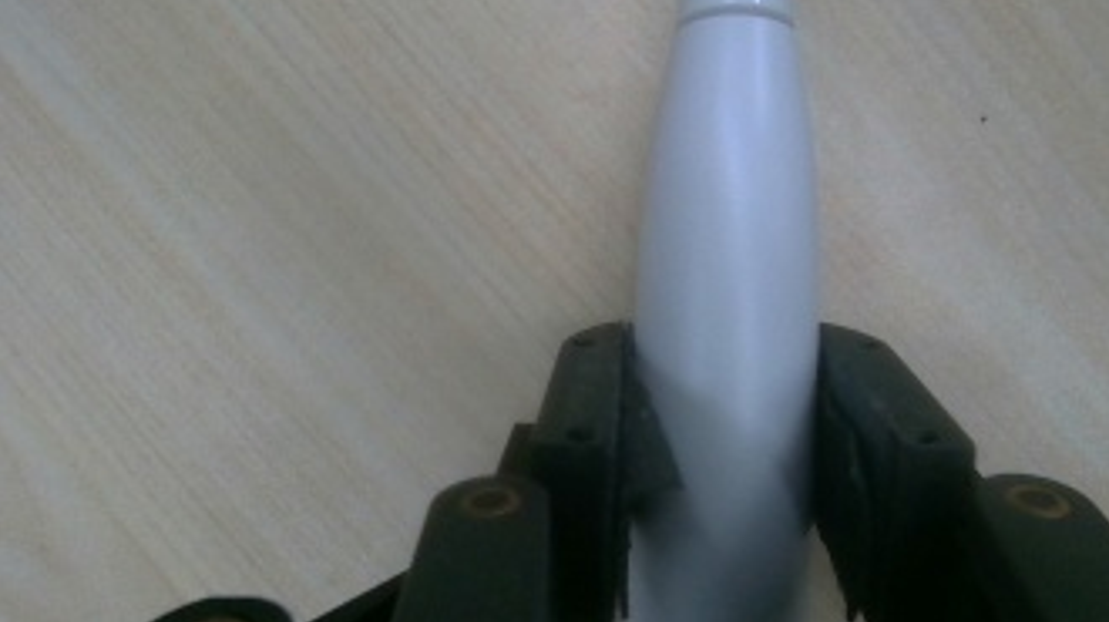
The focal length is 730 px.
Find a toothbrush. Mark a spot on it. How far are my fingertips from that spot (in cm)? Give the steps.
Where the fingertips would meet: at (708, 375), depth ≈ 11.2 cm
Toothbrush: at (727, 307), depth ≈ 8.3 cm
Forward = object depth - fingertip depth = 8.3 - 11.2 = -2.9 cm
Right of the fingertips ≈ 0.0 cm
Down from the fingertips ≈ -0.9 cm
Total distance = sqrt(forward^2 + right^2 + down^2) = sqrt((-2.9)^2 + 0.0^2 + (-0.9)^2) = 3.0 cm
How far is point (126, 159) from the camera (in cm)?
11.6
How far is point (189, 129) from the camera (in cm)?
11.6
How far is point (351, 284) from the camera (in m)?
0.116
